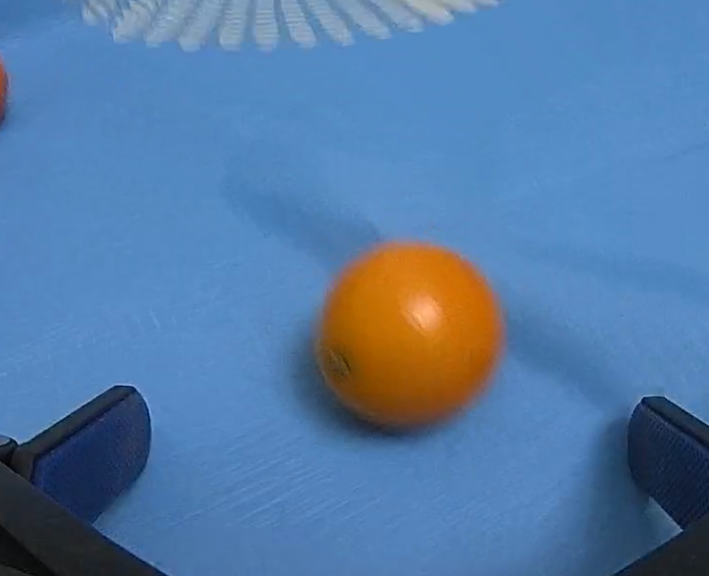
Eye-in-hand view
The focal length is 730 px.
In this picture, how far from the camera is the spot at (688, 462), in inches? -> 4.1
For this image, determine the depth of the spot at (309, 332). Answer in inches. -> 6.6
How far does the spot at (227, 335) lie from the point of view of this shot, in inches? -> 6.5
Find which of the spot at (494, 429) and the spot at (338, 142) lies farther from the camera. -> spot at (338, 142)
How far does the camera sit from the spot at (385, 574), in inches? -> 4.9
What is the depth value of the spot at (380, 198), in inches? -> 7.9
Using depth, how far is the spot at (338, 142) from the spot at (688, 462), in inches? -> 5.8
